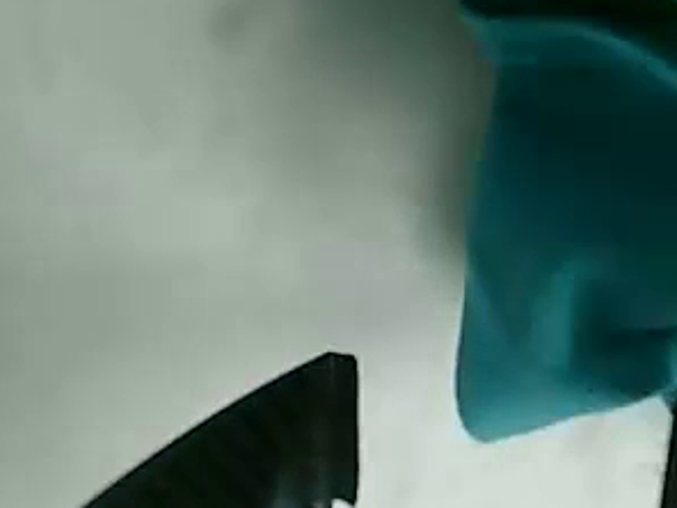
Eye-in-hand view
**Question:** camera to the spot at pixel (287, 271) distance pls
In inches, please.
**Answer:** approx. 6 in

**Question:** Work out how far the spot at pixel (376, 163) is from the camera's viewpoint. In inches, please.
**Answer:** approx. 6 in

**Question:** the spot at pixel (104, 355) further than 3 in from cam
**Answer:** yes

**Question:** Can you tell how far the spot at pixel (412, 262) is from the camera, in inches?
**Answer:** approx. 6 in

**Question:** Find which of the spot at pixel (337, 481) and the spot at pixel (78, 316) lies farther from the camera.
**Answer:** the spot at pixel (78, 316)

